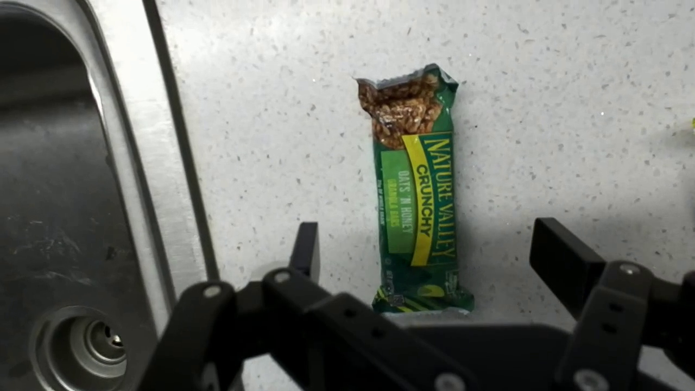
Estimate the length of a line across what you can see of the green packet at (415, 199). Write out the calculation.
True size ≈ 12.0 cm
Endpoints: (407, 75), (423, 310)
Size in the image = sqrt((423 - 407)^2 + (310 - 75)^2) = 236 px
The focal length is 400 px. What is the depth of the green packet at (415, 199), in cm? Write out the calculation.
Distance = focal length * true size / size in the image = 400 * 12.0 / 236 = 20.3 cm
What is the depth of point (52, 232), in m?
0.38
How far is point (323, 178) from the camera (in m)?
0.23
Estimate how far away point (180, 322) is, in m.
0.10
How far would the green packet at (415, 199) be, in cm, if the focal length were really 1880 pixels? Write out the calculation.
Distance = focal length * true size / size in the image = 1880 * 12.0 / 236 = 95.6 cm
